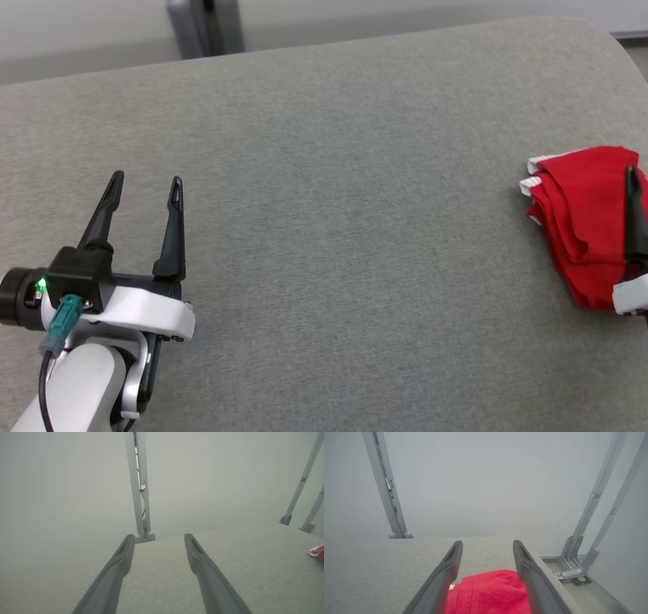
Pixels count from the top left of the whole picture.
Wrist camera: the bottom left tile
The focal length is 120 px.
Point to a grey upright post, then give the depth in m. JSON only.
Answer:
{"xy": [143, 482], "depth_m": 0.544}

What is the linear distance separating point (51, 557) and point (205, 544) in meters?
0.70

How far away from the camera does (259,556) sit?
0.957 ft

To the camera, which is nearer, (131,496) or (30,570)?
(30,570)

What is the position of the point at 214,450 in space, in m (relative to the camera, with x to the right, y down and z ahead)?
(0.240, -0.359, 0.556)

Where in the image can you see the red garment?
(318,550)

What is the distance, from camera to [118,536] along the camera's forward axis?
62.5 centimetres

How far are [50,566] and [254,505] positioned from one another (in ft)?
3.26

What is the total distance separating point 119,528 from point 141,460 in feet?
1.06

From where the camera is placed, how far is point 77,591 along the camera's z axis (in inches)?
8.79

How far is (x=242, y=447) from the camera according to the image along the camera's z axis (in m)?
0.58

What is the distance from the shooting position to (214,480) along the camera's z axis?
623 mm

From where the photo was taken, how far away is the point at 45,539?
1.744ft

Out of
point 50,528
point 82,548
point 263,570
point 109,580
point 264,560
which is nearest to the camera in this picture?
point 109,580

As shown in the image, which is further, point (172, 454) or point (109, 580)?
point (172, 454)

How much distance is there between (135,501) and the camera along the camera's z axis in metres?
0.57

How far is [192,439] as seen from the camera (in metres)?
0.51

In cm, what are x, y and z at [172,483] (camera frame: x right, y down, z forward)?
(4.8, -21.5, 57.8)

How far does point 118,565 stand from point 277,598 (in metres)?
0.27
